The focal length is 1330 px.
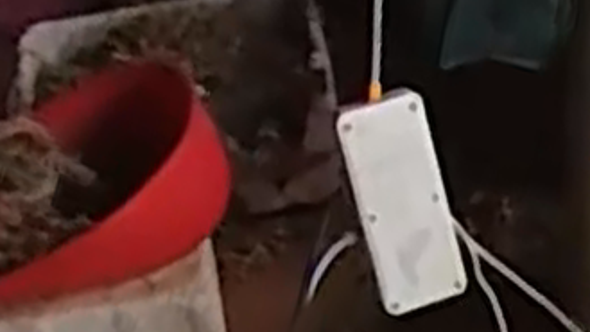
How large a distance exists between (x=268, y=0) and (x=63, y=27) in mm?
434

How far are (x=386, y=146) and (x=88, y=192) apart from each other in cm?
110.2

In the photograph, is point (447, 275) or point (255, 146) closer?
point (447, 275)

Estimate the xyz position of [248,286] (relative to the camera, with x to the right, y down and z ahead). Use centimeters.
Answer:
(-9.4, 24.3, 269.2)

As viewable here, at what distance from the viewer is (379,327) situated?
2.376 m

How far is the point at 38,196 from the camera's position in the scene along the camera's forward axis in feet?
7.149

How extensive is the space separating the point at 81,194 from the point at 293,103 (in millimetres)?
556

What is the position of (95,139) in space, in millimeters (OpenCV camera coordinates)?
(-330, -44, 2245)

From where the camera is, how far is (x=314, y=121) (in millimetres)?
2586

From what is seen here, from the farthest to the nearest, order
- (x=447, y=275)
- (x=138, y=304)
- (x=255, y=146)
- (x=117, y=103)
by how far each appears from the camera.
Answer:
1. (x=255, y=146)
2. (x=117, y=103)
3. (x=138, y=304)
4. (x=447, y=275)

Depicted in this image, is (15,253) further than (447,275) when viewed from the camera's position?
Yes

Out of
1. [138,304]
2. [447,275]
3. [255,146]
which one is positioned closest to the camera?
[447,275]

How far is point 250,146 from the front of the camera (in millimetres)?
2547

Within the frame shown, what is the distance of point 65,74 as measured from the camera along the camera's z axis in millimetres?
2752

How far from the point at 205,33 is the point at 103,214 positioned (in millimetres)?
626

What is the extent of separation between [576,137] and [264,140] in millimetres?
1169

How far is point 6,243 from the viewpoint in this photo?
2151mm

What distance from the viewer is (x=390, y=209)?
1155 millimetres

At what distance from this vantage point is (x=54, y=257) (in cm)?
212.2

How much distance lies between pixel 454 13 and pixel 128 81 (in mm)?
1088

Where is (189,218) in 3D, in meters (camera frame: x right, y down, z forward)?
(-0.170, 0.084, 2.163)

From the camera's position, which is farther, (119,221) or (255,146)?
(255,146)

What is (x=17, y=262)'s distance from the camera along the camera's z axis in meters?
2.139
